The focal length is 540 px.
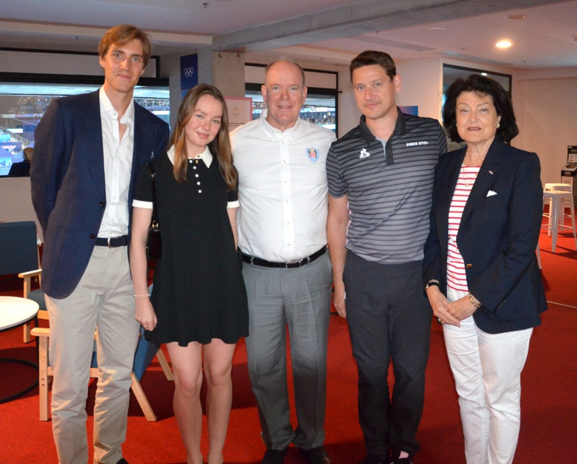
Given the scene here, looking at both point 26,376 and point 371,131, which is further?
point 26,376

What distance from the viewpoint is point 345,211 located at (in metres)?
2.68

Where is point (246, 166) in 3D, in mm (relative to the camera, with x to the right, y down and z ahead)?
(-203, -316, 2637)

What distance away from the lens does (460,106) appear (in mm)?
2227

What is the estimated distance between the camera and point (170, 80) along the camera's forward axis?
10.3 m

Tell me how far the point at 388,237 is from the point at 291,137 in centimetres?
68

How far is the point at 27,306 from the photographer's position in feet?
12.8

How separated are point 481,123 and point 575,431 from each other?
6.78ft

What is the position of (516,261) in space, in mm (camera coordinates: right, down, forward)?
(863, 111, 2049)

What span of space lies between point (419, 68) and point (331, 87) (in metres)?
2.11

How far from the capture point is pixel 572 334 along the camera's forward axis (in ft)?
15.9

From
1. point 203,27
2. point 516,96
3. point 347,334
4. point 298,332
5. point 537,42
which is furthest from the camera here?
point 516,96

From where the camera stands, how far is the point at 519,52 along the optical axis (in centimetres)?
1132

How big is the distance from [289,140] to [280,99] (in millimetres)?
199

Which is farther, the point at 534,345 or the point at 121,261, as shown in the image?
the point at 534,345

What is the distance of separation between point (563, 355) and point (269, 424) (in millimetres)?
2782

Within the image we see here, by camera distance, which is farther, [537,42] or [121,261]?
[537,42]

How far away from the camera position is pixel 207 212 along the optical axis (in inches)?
92.7

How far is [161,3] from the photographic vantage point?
645 centimetres

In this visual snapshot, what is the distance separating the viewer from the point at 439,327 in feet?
16.4

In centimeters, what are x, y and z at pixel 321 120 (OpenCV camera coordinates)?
(81, -275, 1335)

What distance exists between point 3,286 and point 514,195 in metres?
6.65

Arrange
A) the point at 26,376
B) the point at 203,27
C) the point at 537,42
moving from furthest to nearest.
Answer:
the point at 537,42 → the point at 203,27 → the point at 26,376
